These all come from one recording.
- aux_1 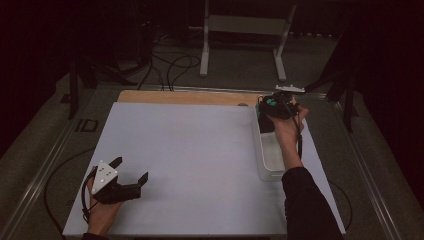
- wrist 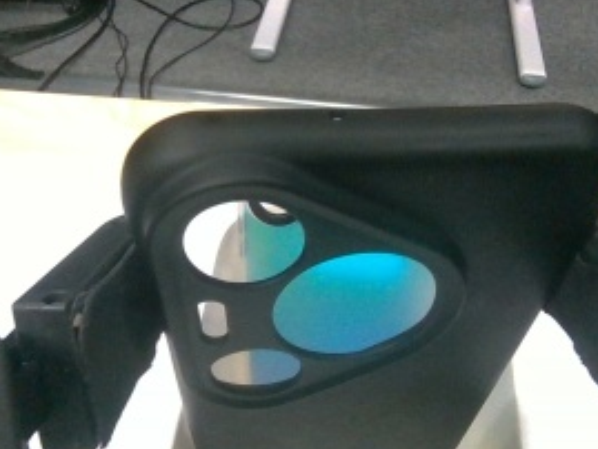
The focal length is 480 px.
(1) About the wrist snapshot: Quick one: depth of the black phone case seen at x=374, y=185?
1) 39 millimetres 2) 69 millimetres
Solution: 2
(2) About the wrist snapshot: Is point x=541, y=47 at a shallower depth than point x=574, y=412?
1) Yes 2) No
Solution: 2
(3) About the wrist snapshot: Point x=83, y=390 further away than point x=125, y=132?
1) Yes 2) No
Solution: 2
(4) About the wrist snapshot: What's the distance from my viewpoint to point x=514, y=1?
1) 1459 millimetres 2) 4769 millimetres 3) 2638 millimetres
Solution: 1
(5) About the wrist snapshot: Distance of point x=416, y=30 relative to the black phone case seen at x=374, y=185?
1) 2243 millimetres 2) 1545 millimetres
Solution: 2
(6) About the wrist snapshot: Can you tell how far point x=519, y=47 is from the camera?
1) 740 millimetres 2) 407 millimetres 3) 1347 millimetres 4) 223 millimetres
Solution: 3
